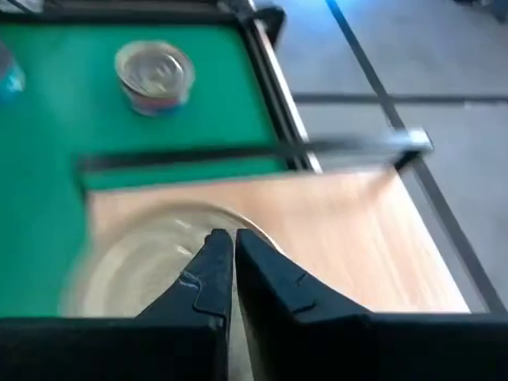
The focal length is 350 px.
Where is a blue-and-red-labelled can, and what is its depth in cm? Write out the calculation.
Pixel: (156, 69)
Endpoints: (120, 78), (194, 78)
Size in the image = 194 - 120 = 74 px
Real size: about 8.2 cm
Distance = focal length * real size / size in the image = 350 * 8.2 / 74 = 38.8 cm
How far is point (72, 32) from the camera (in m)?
0.46
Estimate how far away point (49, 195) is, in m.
0.34
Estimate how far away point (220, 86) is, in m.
0.46
